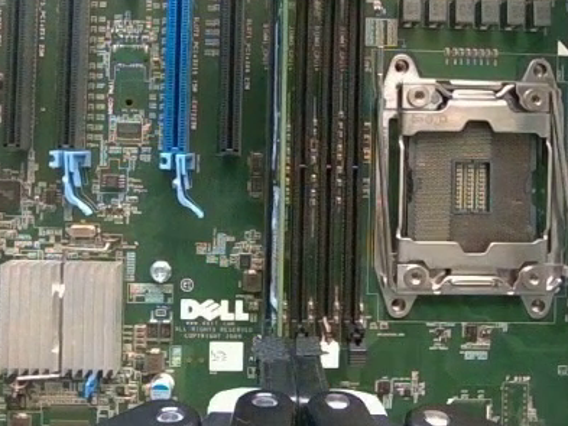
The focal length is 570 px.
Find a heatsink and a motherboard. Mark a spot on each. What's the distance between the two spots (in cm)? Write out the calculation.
Heatsink: at (61, 309), depth ≈ 21.4 cm
Motherboard: at (334, 75), depth ≈ 22.5 cm
Gap across the image ≈ 13.8 cm
Depth gap = 22.5 - 21.4 = 1.1 cm
Total distance = √(gap across the image² + depth gap²) = √(13.8² + 1.1²) = 13.8 cm
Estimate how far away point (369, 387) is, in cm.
22.4
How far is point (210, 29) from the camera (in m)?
0.227
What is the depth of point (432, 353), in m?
0.226
